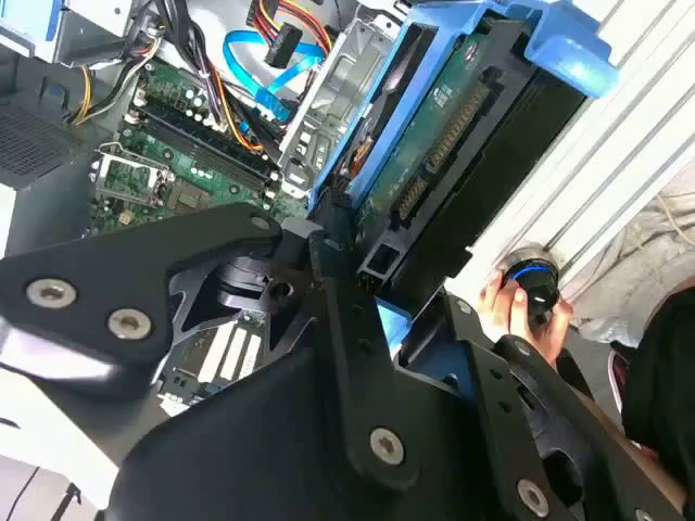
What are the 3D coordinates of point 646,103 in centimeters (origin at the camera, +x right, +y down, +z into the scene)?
(30.2, -15.6, 42.7)

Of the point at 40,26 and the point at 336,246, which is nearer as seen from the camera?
the point at 336,246

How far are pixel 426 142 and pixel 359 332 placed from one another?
55 millimetres

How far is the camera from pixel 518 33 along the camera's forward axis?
0.307 ft

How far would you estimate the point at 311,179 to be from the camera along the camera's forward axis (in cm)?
38.7

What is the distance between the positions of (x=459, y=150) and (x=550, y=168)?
415 millimetres

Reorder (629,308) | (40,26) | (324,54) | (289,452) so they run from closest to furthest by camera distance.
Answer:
(289,452) → (40,26) → (324,54) → (629,308)

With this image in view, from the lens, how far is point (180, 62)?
1.339 ft

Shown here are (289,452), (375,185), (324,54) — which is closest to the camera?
(289,452)

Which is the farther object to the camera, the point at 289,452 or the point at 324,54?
the point at 324,54

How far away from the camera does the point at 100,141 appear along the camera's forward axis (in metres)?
0.427

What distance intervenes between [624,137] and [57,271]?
522 mm

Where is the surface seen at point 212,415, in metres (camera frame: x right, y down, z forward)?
(-0.019, 0.023, 0.062)

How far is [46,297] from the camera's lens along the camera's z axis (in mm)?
62

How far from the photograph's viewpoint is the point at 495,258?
0.524m

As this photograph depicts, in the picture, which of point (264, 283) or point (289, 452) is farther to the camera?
point (264, 283)

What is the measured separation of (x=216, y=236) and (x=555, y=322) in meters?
0.508

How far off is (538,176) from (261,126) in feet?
0.986

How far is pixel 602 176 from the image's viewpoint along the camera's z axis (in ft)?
1.534

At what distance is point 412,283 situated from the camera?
12.3 cm

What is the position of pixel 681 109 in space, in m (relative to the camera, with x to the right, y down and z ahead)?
(0.338, -0.151, 0.429)

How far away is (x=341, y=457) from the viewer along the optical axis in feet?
0.198

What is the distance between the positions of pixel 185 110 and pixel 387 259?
0.367 m
